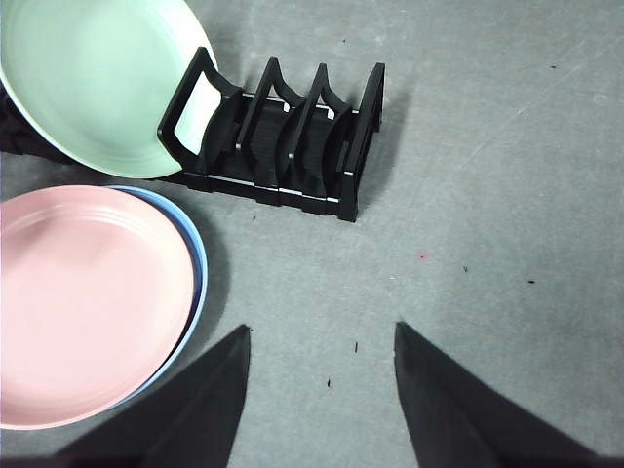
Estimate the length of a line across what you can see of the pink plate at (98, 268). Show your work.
True size ≈ 18.8 cm
Edge pixels: (97, 187), (97, 412)
Size in pixels = 412 − 187 = 225 px
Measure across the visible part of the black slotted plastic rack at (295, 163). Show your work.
True size ≈ 17.6 cm
Edge pixels: (169, 102), (368, 142)
Size in pixels = √((368 − 169)² + (142 − 102)²) = 203 px
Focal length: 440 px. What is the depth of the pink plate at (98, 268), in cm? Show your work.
Distance from the camera = focal length × true size ÷ size in pixels = 440 × 18.8 ÷ 225 = 36.8 cm
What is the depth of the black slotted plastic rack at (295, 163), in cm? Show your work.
Distance from the camera = focal length × true size ÷ size in pixels = 440 × 17.6 ÷ 203 = 38.1 cm
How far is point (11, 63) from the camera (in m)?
0.325
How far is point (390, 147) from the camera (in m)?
0.437
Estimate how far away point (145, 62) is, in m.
0.423
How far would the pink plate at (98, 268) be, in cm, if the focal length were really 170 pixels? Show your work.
Distance from the camera = focal length × true size ÷ size in pixels = 170 × 18.8 ÷ 225 = 14.2 cm
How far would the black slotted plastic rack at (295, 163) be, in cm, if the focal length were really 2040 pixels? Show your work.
Distance from the camera = focal length × true size ÷ size in pixels = 2040 × 17.6 ÷ 203 = 176.9 cm
